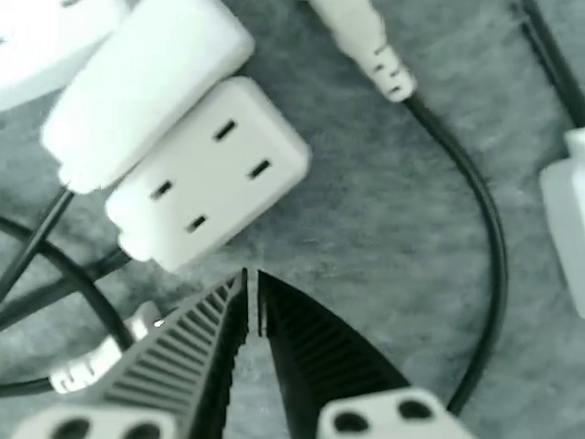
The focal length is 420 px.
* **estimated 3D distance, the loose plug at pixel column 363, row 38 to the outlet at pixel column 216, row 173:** 1.7 inches
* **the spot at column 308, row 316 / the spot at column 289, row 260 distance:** 0.8 inches
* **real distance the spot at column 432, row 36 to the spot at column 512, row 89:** 0.9 inches
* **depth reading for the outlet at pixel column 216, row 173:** 3.7 inches
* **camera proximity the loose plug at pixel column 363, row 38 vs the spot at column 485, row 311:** the loose plug at pixel column 363, row 38
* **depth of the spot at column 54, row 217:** 4.3 inches
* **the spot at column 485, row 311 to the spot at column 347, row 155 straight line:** 2.4 inches
